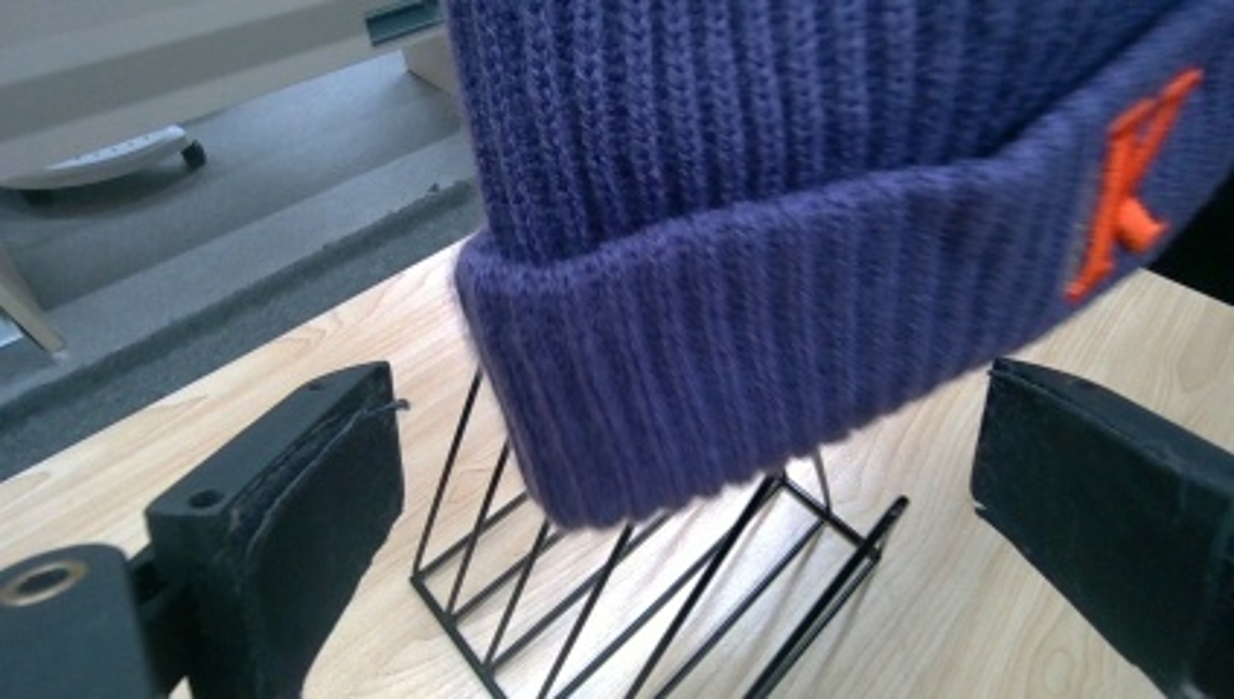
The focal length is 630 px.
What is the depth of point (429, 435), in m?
0.38
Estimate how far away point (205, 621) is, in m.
0.06
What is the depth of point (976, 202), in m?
0.08
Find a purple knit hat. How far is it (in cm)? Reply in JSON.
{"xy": [819, 190], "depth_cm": 8.4}
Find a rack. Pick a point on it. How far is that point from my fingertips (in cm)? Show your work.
Where the fingertips would meet: pixel (671, 391), depth ≈ 11.4 cm
Rack: pixel (502, 543), depth ≈ 34.0 cm
Forward = object depth − fingertip depth = 34.0 − 11.4 = 22.6 cm
Right of the fingertips ≈ -7.2 cm
Down from the fingertips ≈ 9.7 cm
Total distance = √(forward² + right² + down²) = √(22.6² + (-7.2)² + 9.7²) = 25.6 cm
